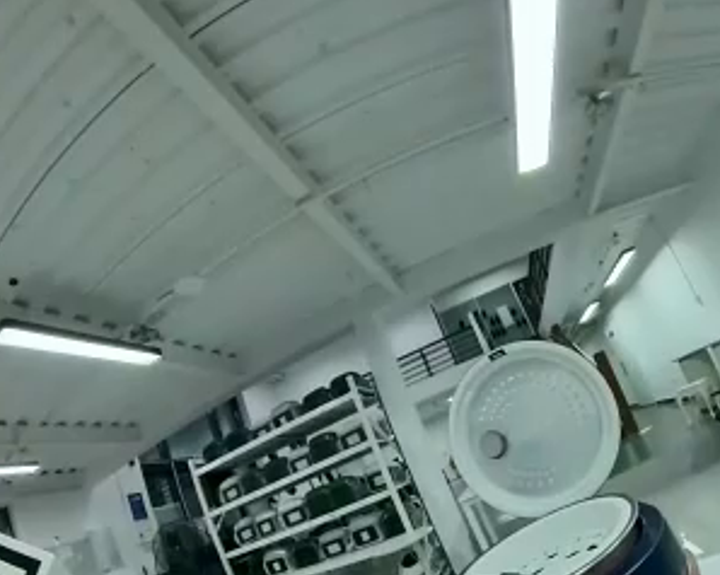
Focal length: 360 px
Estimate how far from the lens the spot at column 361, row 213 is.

284.3 centimetres

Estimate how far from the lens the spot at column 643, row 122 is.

233.2 centimetres

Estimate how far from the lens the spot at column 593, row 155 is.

260.8 centimetres

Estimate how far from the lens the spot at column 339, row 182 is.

235.7 centimetres

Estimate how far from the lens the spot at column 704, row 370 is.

273.0 centimetres

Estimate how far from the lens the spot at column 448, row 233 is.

336.3 centimetres

